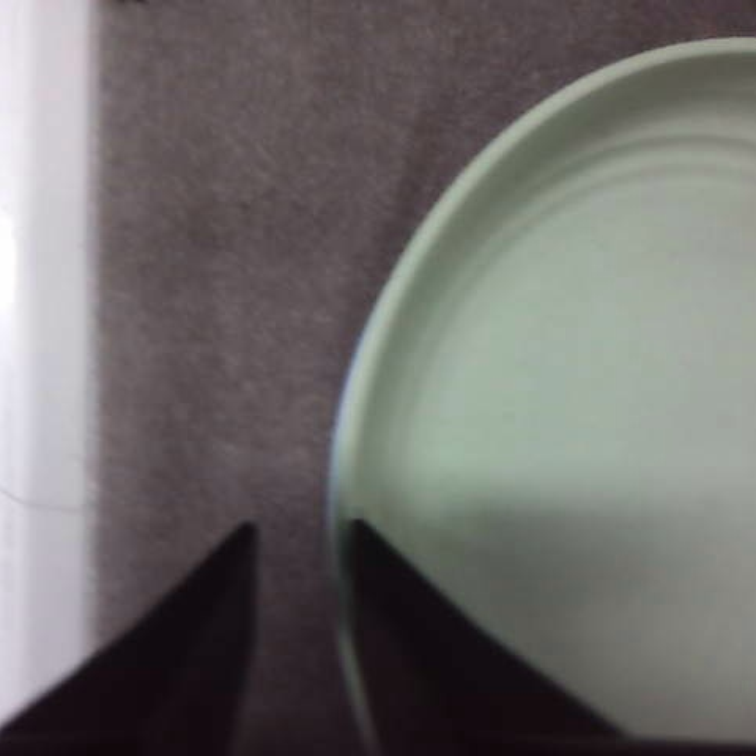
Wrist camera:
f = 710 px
Q: The pale green plate seen at (566, 421): how far in front of the fingers, along the direction the hand points?
A: The pale green plate seen at (566, 421) is 0.055 meters ahead.
Q: Operator question: is the pale green plate seen at (566, 421) to the gripper's left in this view? Answer yes or no.
A: no
